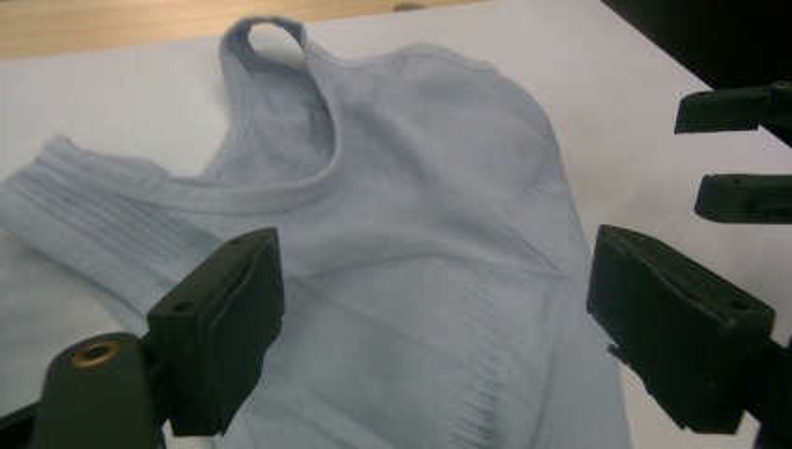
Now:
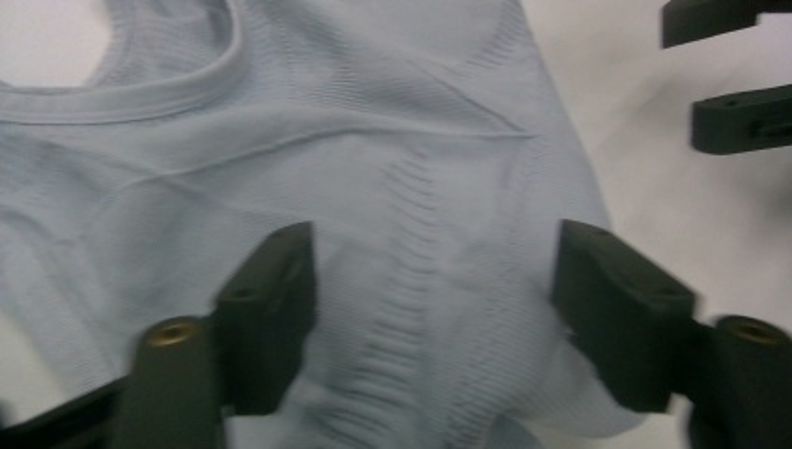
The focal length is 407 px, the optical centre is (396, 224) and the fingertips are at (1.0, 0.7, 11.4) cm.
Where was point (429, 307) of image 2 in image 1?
[496, 412]
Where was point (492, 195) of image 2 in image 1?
[537, 323]
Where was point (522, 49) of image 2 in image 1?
[556, 186]
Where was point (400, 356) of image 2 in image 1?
[475, 446]
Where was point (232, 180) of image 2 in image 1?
[347, 284]
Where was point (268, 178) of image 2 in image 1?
[375, 287]
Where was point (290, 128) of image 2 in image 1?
[390, 246]
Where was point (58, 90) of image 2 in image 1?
[206, 182]
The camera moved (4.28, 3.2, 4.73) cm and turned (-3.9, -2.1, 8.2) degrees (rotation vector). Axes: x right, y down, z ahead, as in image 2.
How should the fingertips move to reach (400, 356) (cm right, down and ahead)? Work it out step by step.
Same point in image 1: (475, 446)
Lens distortion: small
With the camera's turn undone = (475, 446) rotated by (3.9, 2.1, -8.2) degrees = (516, 399)
Disparity in x = 516 − 400 = 116 px
Pixels from centre = 516 − 396 = 120 px
Depth = (focal length × move right − pixels from centre × move ahead) ÷ disparity = (407 × 4.28 − 120 × 4.73) ÷ 116 = (1741.96 − 567.6) ÷ 116 = 1174.36 ÷ 116 = 10.1 cm
Right of the camera = (x − centre x) × depth ÷ focal length = (400 − 396) × 10.1 ÷ 407 = 0.1 cm
Down from the camera = (y − centre y) × depth ÷ focal length = (356 − 224) × 10.1 ÷ 407 = 3.3 cm
Offset = (right, down, depth) − fingertips = (0.1, 3.3, 10.1) − (1.0, 0.7, 11.4) = (-0.9, 2.6, -1.3) cm
Would the fingertips close on that exact spot? no
